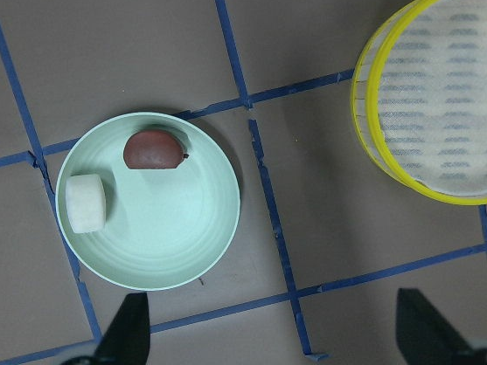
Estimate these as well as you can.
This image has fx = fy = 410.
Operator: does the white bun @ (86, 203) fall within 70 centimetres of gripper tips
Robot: Yes
